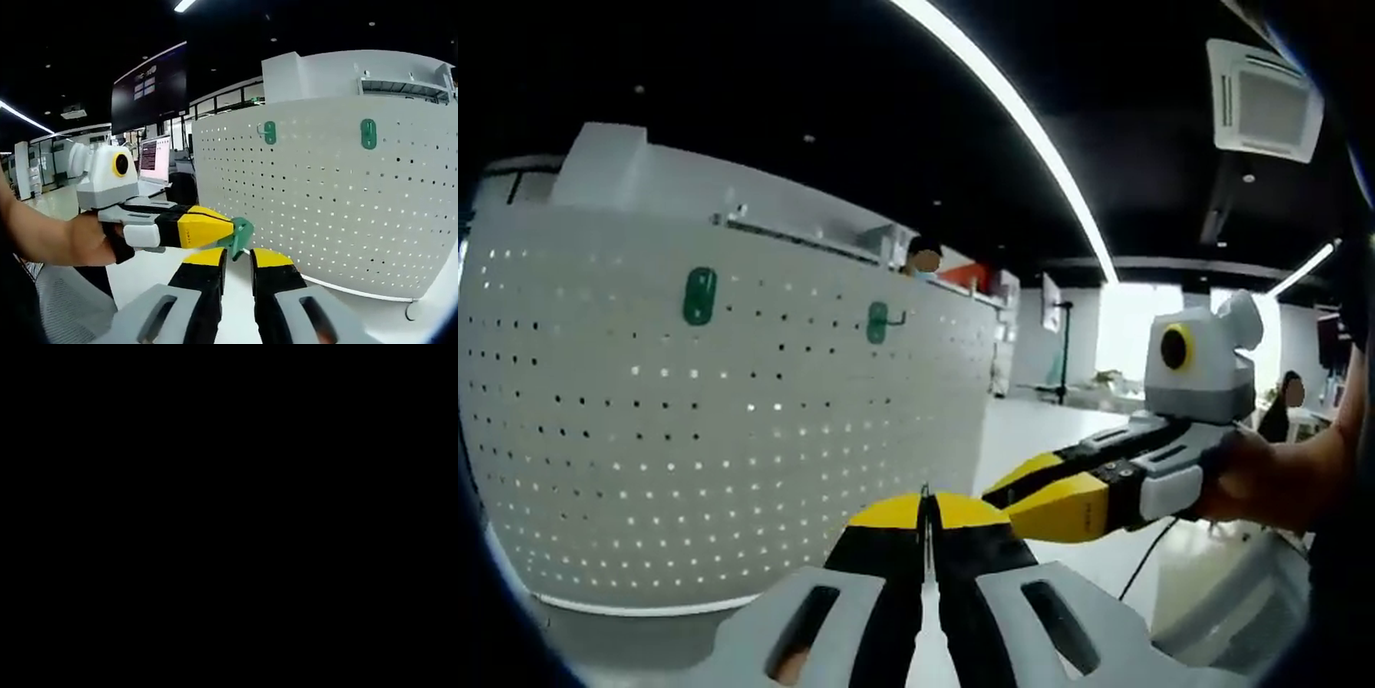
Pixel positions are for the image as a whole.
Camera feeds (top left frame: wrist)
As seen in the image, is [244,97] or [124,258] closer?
[124,258]

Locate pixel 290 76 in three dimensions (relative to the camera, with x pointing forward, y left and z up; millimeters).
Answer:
(2324, -1043, 1647)

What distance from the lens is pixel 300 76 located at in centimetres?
221.7

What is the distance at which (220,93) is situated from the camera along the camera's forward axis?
436.4 cm

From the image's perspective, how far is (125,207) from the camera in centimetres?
14.5

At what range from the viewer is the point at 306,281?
0.277 m

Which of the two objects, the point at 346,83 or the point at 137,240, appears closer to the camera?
the point at 137,240

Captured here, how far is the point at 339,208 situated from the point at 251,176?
0.196 m

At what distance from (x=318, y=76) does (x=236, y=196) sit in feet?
9.174

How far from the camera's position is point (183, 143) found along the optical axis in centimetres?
495.3

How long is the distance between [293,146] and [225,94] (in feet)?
15.039

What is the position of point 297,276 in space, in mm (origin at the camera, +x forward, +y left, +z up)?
(65, -34, -53)

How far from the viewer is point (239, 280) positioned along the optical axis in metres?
0.320

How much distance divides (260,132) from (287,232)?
215mm

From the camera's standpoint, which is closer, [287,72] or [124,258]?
[124,258]

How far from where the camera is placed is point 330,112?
0.208m

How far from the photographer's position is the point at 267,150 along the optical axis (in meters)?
0.315
